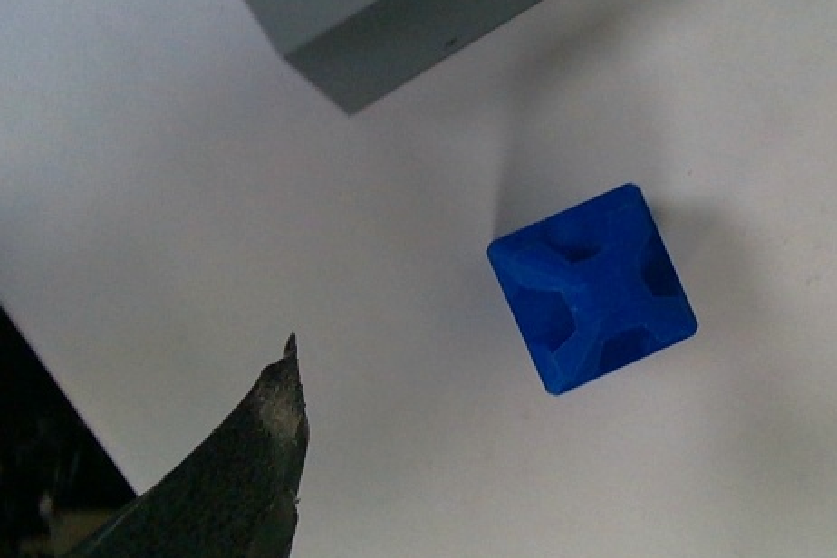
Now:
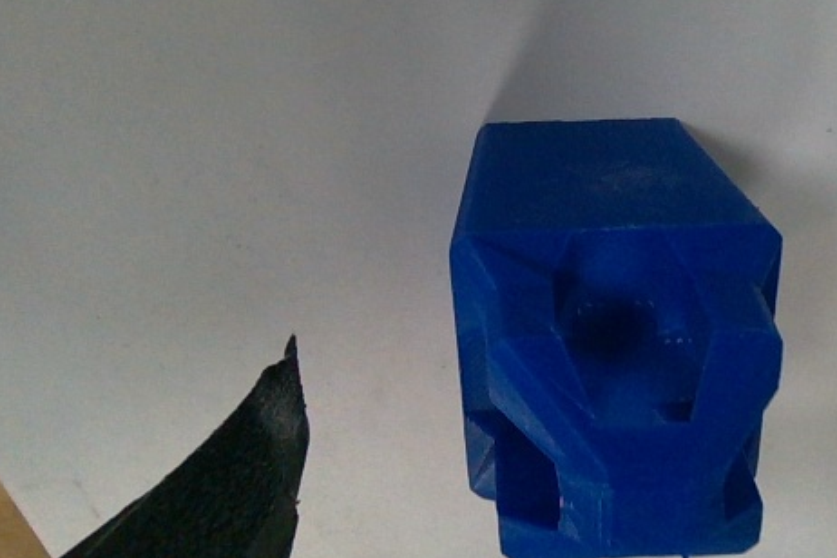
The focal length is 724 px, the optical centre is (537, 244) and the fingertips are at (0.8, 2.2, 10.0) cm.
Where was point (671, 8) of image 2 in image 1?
[569, 144]
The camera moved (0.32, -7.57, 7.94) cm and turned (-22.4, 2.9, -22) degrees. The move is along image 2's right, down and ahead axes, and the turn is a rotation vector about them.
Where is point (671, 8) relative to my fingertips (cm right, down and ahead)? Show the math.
In image 1: (569, 144)
Lens distortion: small
Without the rotation = (569, 144) rotated by (22.4, -2.9, 22) degrees = (634, -154)
Shift in y = -154 - 8 = -162 px
Pixels from centre = -154 - 244 = -398 px
Depth = (focal length × move down - pixels from centre × move ahead) / shift = (724 × (-7.57) - (-398) × 7.94) / (-162) = (-5480.68 - (-3160.12)) / (-162) = -2320.56 / (-162) = 14.3 cm
Right of the camera = (x - centre x) × depth / focal length = (671 - 537) × 14.3 / 724 = 2.6 cm
Down from the camera = (y - centre y) × depth / focal length = (8 - 244) × 14.3 / 724 = -4.7 cm
From the fingertips = (right, down, depth) - fingertips = (2.6, -4.7, 14.3) - (0.8, 2.2, 10.0) = (1.8, -6.9, 4.3) cm
Would the fingertips close on that exact spot? no
